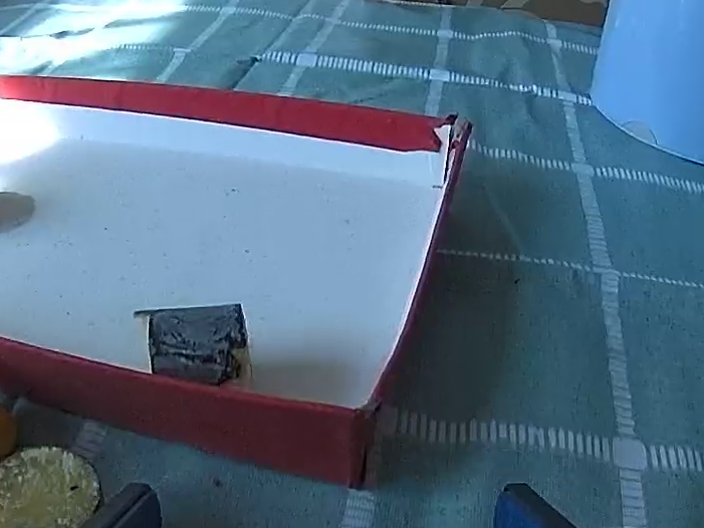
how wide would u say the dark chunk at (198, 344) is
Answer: I'd say 3.0 centimeters.
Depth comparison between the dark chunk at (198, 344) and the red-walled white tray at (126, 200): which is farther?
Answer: That's the red-walled white tray.
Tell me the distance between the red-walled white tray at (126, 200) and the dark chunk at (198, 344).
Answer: About 14.5 centimeters, straight-line.
